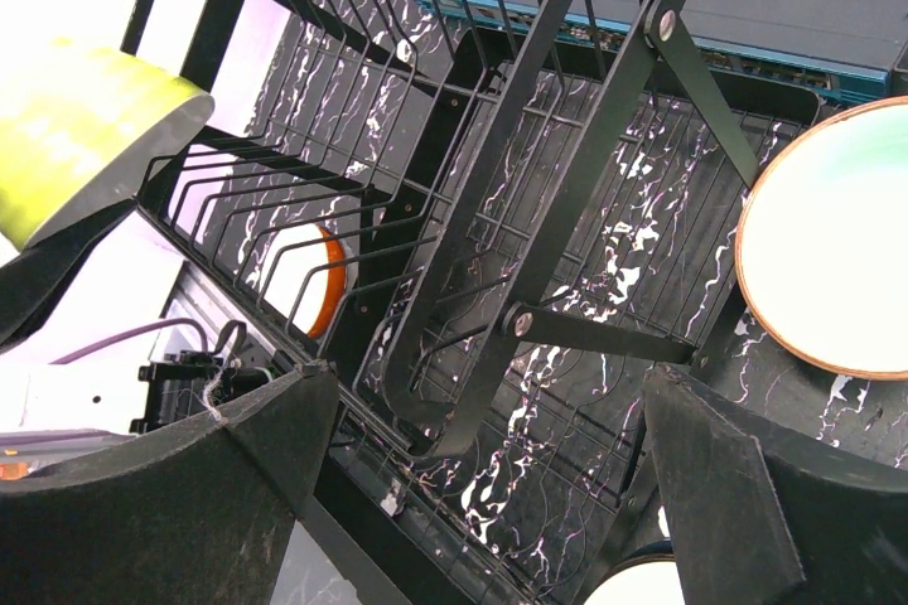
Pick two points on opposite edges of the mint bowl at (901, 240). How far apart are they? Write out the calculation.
Physical size ≈ 11.7 cm
Opposite edges: (892, 98), (892, 380)
Size in pixels = 380 - 98 = 282 px
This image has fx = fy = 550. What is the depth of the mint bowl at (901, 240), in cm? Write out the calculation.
Distance from the camera = focal length * physical size / size in pixels = 550 * 11.7 / 282 = 22.8 cm
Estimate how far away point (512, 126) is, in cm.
13.9
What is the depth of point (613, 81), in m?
0.154
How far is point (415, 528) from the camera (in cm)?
48.0
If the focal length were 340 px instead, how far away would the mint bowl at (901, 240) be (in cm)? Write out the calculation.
Distance from the camera = focal length * physical size / size in pixels = 340 * 11.7 / 282 = 14.1 cm
